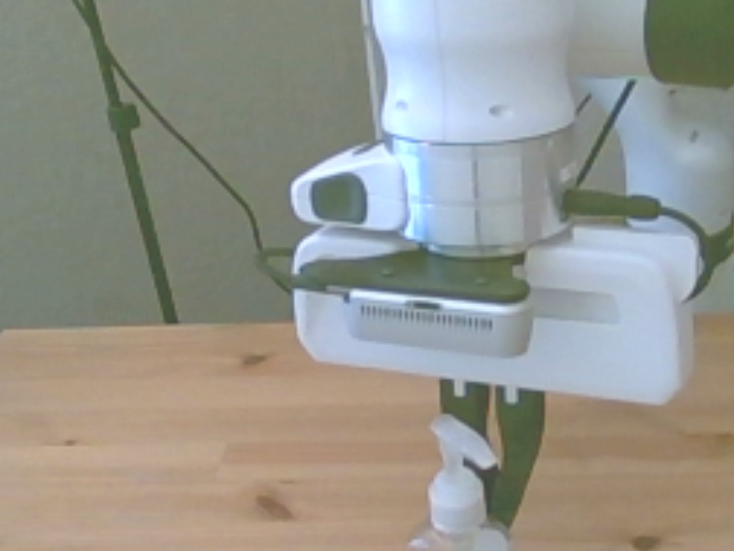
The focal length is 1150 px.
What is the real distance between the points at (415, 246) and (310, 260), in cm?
5.5
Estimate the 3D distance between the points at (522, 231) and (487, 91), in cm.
6.3
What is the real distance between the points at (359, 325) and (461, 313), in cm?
5.7
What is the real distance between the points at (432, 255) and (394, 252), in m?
0.02
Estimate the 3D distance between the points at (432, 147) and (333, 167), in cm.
6.9
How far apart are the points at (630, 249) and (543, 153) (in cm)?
5.7
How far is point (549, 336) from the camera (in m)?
0.54
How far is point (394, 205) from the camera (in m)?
0.51
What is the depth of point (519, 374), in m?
0.55
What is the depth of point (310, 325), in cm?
57.9
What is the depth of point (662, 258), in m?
0.51
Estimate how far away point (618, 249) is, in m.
0.51
